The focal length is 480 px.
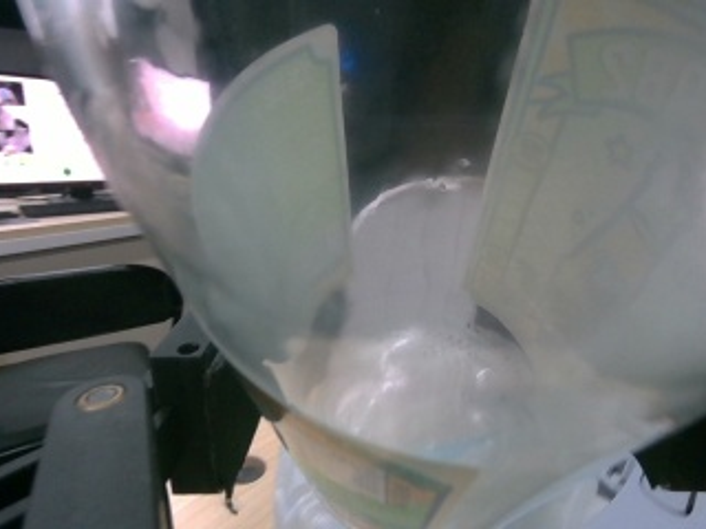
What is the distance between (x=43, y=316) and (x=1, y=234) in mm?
572

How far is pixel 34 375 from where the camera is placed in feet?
3.981

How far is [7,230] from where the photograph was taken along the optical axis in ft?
4.472

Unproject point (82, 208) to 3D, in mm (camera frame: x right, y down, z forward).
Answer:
(-889, -186, 1623)

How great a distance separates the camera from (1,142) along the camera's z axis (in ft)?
5.037

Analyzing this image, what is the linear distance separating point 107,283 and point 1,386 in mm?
461

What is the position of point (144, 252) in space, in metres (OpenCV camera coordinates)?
(-0.706, -0.041, 1.667)

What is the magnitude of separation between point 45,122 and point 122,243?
1.521 ft

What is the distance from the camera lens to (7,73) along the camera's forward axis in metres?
1.507

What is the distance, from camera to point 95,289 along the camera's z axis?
0.967 m

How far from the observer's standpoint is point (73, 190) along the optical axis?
1.749 meters

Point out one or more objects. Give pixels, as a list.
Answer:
- bottle (442, 254)

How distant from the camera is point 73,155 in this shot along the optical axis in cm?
168.2

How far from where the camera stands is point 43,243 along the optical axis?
1.409 meters
